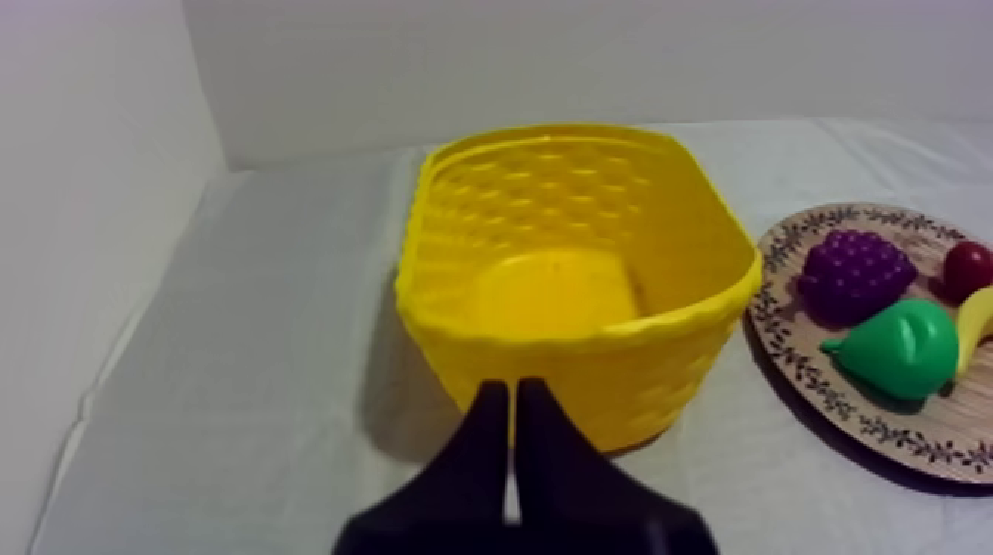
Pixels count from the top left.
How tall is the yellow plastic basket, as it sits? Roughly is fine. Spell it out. Eleven centimetres.
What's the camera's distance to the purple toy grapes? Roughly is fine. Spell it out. Thirty-six centimetres.
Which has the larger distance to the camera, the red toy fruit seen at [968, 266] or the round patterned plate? The red toy fruit.
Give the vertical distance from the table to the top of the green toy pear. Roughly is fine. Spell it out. Six centimetres.
